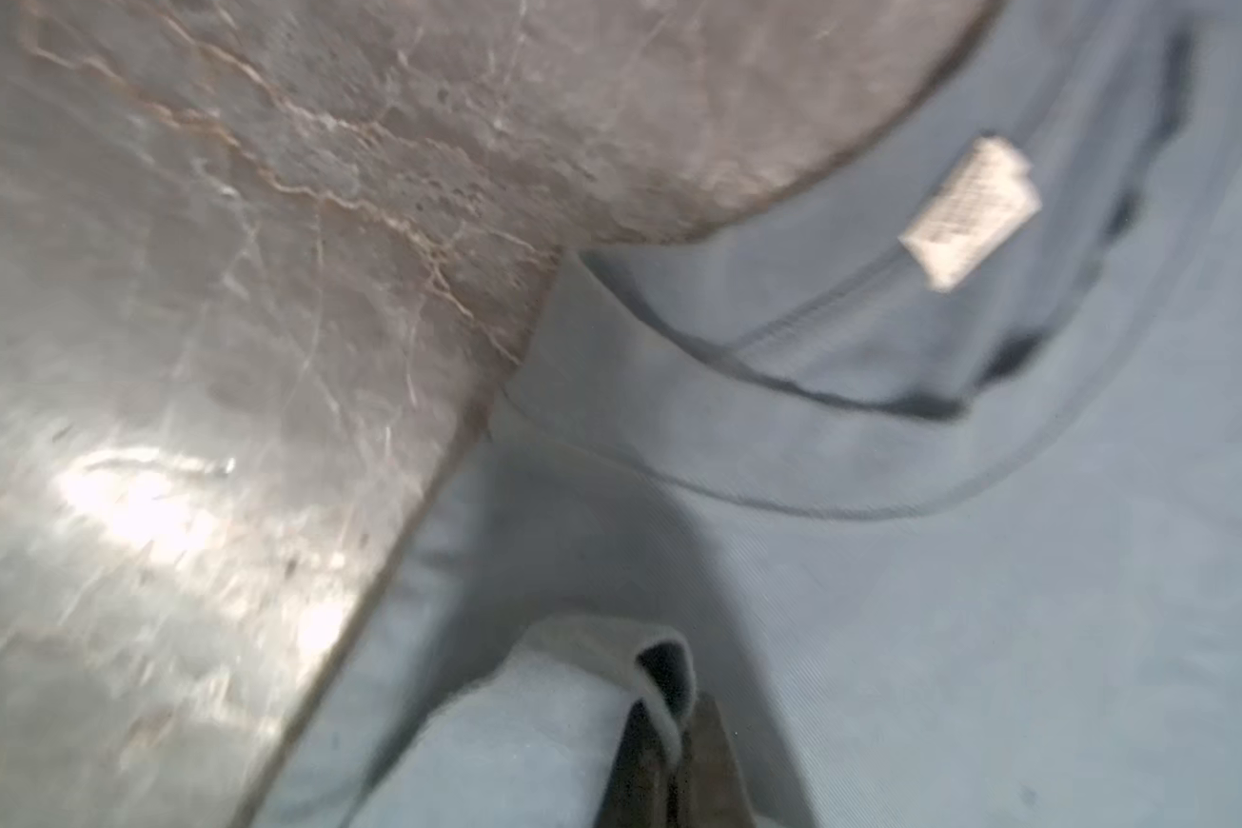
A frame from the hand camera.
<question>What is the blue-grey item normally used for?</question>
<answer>Being worn as clothing</answer>
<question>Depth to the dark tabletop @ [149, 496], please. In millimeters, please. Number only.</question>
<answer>101</answer>
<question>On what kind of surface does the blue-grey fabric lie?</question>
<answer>On a veined, marble-like surface</answer>
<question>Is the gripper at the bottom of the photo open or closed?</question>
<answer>Closed, pinching fabric</answer>
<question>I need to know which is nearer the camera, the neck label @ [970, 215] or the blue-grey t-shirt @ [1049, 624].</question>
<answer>neck label</answer>
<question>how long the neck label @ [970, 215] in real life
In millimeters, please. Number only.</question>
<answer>34</answer>
